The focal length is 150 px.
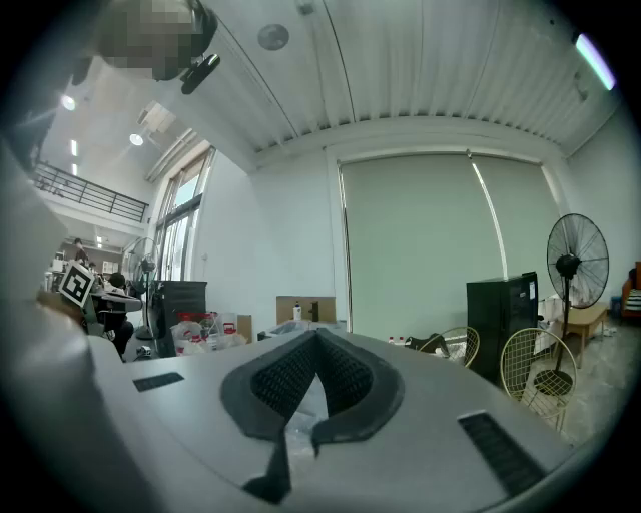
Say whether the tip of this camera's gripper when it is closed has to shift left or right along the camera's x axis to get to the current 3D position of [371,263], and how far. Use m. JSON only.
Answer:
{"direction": "right", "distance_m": 0.542}

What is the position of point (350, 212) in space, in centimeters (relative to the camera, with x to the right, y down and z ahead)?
(35.7, -44.7, 159.3)

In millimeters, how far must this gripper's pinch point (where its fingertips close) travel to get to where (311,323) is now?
1212

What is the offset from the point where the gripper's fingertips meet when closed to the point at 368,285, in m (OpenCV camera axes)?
(0.507, 0.255, 1.318)

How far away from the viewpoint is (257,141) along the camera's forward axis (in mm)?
1688

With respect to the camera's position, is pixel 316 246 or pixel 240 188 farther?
pixel 240 188

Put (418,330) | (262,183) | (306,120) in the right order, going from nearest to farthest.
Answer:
(418,330), (306,120), (262,183)

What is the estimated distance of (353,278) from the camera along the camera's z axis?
147.9 centimetres

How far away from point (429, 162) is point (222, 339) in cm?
289.7

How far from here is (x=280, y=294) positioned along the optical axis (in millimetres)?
1505

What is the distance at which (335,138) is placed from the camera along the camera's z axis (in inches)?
60.76

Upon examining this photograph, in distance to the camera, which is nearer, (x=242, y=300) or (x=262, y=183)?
(x=242, y=300)

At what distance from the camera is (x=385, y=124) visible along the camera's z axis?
1.349 metres

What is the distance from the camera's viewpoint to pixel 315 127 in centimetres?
153.7

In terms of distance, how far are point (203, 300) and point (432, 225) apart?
2.589m

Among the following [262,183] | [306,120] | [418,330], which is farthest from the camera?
[262,183]

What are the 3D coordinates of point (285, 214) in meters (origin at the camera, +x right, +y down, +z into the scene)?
(-0.352, -0.438, 1.644)

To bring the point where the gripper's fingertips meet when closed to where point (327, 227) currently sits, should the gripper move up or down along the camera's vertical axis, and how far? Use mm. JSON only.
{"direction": "up", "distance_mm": 310}

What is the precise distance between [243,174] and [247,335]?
7.236 feet

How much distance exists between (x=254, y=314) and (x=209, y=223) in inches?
62.81

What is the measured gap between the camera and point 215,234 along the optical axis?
1.968 meters

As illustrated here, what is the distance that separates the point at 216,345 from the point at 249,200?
1.712 m

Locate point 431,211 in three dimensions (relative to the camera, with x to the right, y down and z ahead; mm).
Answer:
(1194, -440, 1333)

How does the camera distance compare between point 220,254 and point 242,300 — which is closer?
point 242,300

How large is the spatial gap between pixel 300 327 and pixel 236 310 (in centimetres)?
94.0

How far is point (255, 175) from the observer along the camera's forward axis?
1.911m

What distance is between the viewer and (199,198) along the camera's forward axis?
8.659 feet
